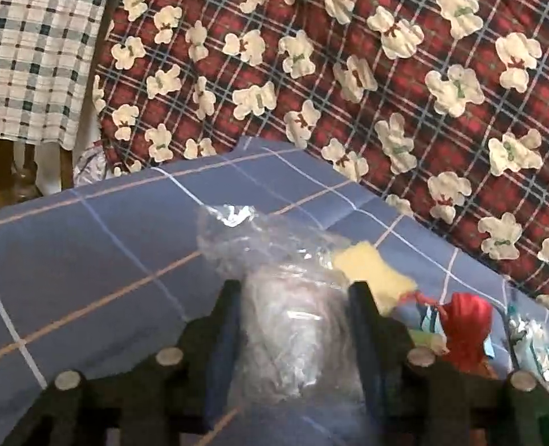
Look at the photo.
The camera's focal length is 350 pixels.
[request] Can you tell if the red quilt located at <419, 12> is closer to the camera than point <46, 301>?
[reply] no
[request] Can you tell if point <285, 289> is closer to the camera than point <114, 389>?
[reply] no
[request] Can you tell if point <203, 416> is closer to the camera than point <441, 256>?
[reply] yes
